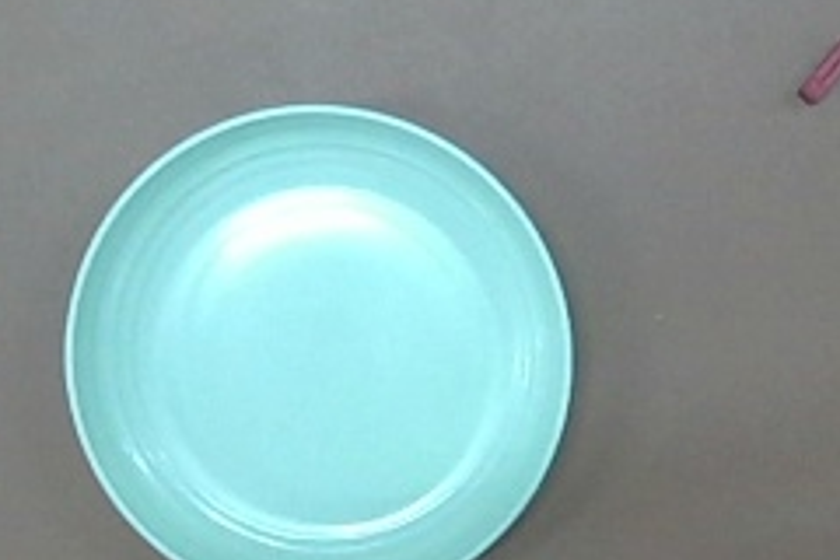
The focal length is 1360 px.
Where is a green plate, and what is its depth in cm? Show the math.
Location: (320, 327)
Edges: (68, 357), (572, 357)
Size in the image = 572 − 68 = 504 px
True size ≈ 19.7 cm
Distance from the camera = focal length × true size / size in the image = 1360 × 19.7 / 504 = 53.2 cm
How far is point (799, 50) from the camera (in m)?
0.540
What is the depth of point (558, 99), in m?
0.542
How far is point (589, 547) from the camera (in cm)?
56.2
